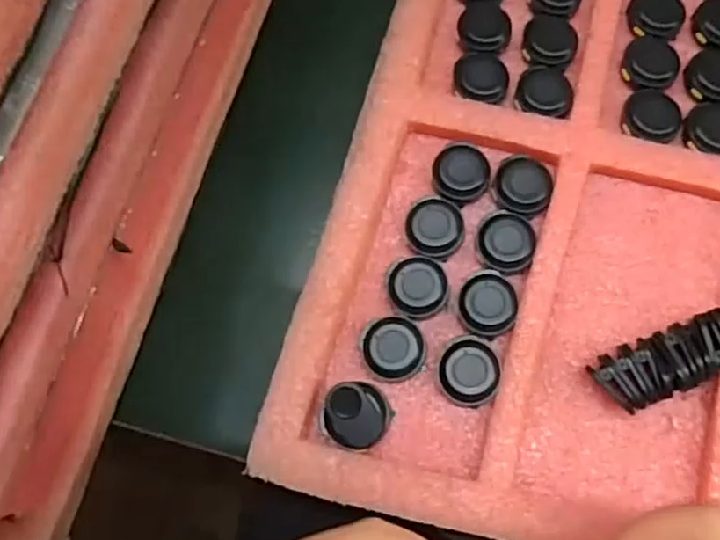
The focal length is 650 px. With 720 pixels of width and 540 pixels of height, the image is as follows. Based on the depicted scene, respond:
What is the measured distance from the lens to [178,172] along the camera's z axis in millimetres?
330

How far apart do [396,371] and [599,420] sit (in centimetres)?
9.7

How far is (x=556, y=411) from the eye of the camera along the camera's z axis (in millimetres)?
297

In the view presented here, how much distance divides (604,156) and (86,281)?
23.9cm

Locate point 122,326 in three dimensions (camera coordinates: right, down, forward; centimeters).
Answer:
(-10.8, 2.5, 31.7)

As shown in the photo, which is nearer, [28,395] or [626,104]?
[28,395]

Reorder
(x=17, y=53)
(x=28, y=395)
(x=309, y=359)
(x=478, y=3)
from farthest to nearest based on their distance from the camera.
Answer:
1. (x=478, y=3)
2. (x=309, y=359)
3. (x=28, y=395)
4. (x=17, y=53)

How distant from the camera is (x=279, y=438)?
0.294 meters

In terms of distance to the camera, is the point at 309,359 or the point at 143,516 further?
the point at 143,516

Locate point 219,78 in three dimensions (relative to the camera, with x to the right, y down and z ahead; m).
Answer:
(-0.072, -0.100, 0.341)

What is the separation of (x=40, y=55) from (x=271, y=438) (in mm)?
174

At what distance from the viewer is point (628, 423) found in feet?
0.960

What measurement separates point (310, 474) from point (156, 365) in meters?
0.104

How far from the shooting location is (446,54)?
348mm

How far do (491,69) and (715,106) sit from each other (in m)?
0.119

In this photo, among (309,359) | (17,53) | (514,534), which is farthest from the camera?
(309,359)

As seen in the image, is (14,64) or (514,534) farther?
(514,534)

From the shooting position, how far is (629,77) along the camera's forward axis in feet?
1.072

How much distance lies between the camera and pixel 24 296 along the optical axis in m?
0.230

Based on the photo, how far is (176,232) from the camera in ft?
1.111

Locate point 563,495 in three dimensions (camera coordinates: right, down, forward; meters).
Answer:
(0.091, 0.100, 0.287)

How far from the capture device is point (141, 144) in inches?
10.63

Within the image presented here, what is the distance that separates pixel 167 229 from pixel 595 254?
213mm
